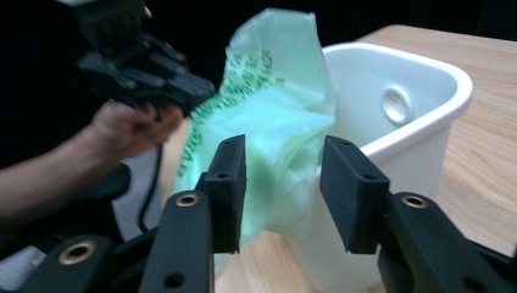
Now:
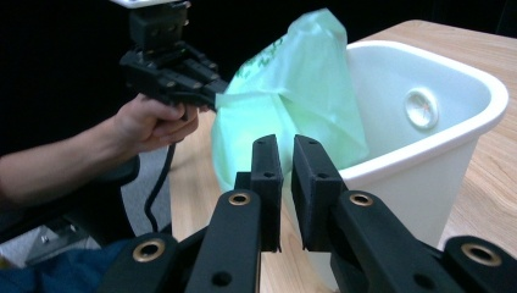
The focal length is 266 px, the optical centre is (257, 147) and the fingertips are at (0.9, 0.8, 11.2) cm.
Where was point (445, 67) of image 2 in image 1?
[414, 62]
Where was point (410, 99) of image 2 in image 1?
[385, 96]
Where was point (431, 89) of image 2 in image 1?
[403, 85]
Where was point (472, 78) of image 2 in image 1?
[439, 70]
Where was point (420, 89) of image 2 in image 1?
[393, 86]
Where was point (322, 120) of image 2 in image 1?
[300, 119]
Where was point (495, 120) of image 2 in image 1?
[462, 106]
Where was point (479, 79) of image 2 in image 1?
[445, 71]
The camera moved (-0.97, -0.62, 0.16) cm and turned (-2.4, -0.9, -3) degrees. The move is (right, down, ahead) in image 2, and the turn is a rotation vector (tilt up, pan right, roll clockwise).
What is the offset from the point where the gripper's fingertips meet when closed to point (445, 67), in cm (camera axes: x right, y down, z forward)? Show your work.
In image 1: (414, 62)
Lens distortion: small
Without the rotation = (414, 62) rotated by (2.4, 0.9, 3) degrees = (427, 57)
Parallax in x = 427 − 445 = -18 px
Pixels from centre = 427 − 257 = 170 px
Depth = (focal length × move right − pixels from centre × move ahead) ÷ parallax = (266 × (-0.97) − 170 × 0.16) ÷ (-18) = (-258.02 − 27.2) ÷ (-18) = -285.22 ÷ (-18) = 15.8 cm
Right of the camera = (x − centre x) × depth ÷ focal length = (445 − 257) × 15.8 ÷ 266 = 11.2 cm
Down from the camera = (y − centre y) × depth ÷ focal length = (67 − 147) × 15.8 ÷ 266 = -4.8 cm
Offset = (right, down, depth) − fingertips = (11.2, -4.8, 15.8) − (0.9, 0.8, 11.2) = (10.3, -5.6, 4.6) cm
Between the fingers? no
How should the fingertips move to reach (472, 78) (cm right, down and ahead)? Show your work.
In image 1: (439, 70)
Lens distortion: small
Without the rotation = (439, 70) rotated by (2.4, 0.9, 3) degrees = (452, 67)
Parallax in x = 452 − 472 = -20 px
Pixels from centre = 452 − 257 = 195 px
Depth = (focal length × move right − pixels from centre × move ahead) ÷ parallax = (266 × (-0.97) − 195 × 0.16) ÷ (-20) = (-258.02 − 31.2) ÷ (-20) = -289.22 ÷ (-20) = 14.5 cm
Right of the camera ≈ 11.9 cm
Down from the camera ≈ -3.8 cm
Offset = (right, down, depth) − fingertips = (11.9, -3.8, 14.5) − (0.9, 0.8, 11.2) = (11.0, -4.6, 3.3) cm
Between the fingers? no
